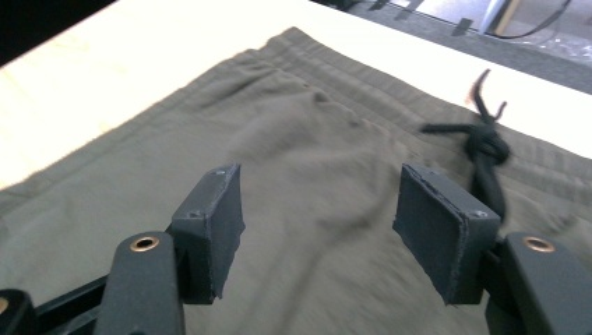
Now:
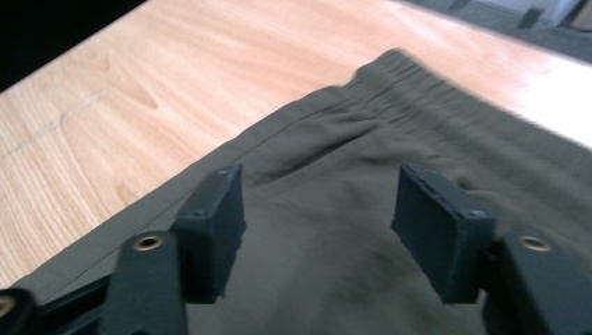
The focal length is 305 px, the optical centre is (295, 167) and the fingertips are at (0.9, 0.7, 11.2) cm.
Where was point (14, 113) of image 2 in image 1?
[11, 81]
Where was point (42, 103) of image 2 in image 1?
[33, 76]
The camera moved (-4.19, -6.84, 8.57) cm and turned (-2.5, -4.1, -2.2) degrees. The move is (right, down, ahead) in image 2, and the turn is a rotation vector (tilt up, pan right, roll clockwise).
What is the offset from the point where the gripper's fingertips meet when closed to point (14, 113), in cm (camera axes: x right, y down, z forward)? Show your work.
Match in image 1: (11, 81)
Lens distortion: small
Without the rotation = (11, 81) rotated by (2.5, 4.1, 2.2) degrees = (49, 62)
Disparity in y = 62 - 113 = -51 px
Pixels from centre = 62 - 167 = -105 px
Depth = (focal length * move down - pixels from centre * move ahead) / disparity = (305 * (-6.84) - (-105) * 8.57) / (-51) = (-2086.2 - (-899.85)) / (-51) = -1186.35 / (-51) = 23.3 cm
Right of the camera ~ -21.7 cm
Down from the camera ~ -4.1 cm
From the fingertips = (right, down, depth) - fingertips = (-21.7, -4.1, 23.3) - (0.9, 0.7, 11.2) = (-22.6, -4.8, 12.1) cm
Would the fingertips close on that exact spot? no
